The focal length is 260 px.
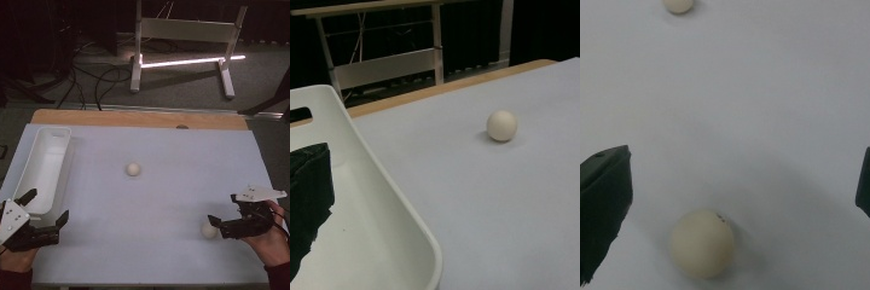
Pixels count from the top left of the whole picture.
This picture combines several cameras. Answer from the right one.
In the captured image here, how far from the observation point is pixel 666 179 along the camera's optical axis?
206 mm

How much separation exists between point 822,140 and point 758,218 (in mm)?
88

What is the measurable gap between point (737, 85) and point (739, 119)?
0.040m

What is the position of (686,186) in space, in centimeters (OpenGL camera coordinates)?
(-3.0, -3.2, -20.3)

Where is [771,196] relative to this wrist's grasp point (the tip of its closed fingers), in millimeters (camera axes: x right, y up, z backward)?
(29, -32, -87)

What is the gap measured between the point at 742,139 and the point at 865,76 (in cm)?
14.4

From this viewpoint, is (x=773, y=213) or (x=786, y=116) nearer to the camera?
(x=773, y=213)

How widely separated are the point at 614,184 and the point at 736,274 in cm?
12.7

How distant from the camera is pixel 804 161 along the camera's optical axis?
214 millimetres

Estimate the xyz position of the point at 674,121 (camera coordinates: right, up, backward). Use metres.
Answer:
(-0.045, 0.021, -0.234)

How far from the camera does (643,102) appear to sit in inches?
9.64

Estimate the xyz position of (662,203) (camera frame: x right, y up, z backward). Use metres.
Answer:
(-0.047, -0.044, -0.196)

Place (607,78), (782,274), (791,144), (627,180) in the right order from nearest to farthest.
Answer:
(627,180) → (782,274) → (791,144) → (607,78)

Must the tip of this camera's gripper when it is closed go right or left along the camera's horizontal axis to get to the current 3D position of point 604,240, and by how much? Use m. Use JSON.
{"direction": "left", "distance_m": 0.039}

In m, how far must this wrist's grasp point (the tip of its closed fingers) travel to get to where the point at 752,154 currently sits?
0.106

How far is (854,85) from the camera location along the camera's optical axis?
0.838ft

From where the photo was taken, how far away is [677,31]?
0.296 metres

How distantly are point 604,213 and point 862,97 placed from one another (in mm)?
247

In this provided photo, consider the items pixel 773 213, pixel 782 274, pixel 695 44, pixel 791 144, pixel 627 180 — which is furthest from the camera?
pixel 695 44

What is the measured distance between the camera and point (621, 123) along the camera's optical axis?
232 millimetres

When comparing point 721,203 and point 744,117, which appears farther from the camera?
point 744,117

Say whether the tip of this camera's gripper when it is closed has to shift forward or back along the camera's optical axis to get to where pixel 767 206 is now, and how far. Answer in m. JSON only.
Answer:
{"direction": "forward", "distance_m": 0.083}

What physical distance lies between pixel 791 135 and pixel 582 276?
192 millimetres

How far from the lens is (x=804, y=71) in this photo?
26.5cm

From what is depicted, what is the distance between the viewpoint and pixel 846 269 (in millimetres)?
174

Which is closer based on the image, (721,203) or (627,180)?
(627,180)

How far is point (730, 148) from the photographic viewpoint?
0.723 feet
